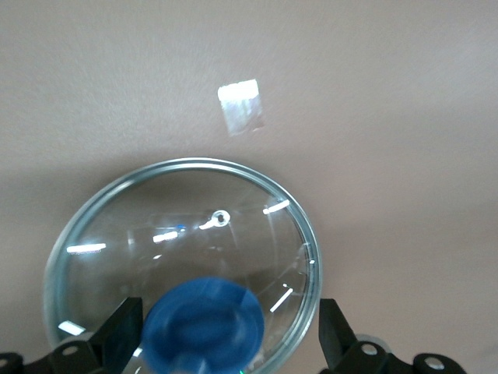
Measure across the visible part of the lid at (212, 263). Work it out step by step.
Physical size ~ 17.0 cm
Endpoints: (57, 241), (320, 279)
Size in pixels = sqrt((320 - 57)**2 + (279 - 241)**2) = 266 px
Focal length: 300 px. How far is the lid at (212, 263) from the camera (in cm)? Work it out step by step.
Depth = focal length * physical size / size in pixels = 300 * 17.0 / 266 = 19.2 cm
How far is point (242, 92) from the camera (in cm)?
18.7
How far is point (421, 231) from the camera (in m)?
0.237
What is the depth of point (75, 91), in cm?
16.5
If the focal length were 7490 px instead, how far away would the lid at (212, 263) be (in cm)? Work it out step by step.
Depth = focal length * physical size / size in pixels = 7490 * 17.0 / 266 = 478.7 cm
